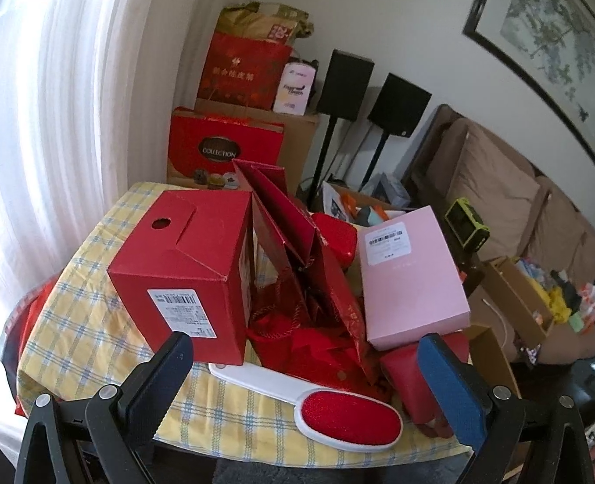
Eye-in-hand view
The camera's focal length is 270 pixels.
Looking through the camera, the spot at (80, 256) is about 11.4 inches away.
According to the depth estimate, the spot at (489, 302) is 30.5 inches from the camera.
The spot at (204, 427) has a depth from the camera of 7.5 inches.
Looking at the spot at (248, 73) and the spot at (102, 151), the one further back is the spot at (248, 73).
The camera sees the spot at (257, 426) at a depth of 8.1 inches.
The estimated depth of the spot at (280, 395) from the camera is 8.9 inches.
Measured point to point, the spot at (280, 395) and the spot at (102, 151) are 18.7 inches apart.
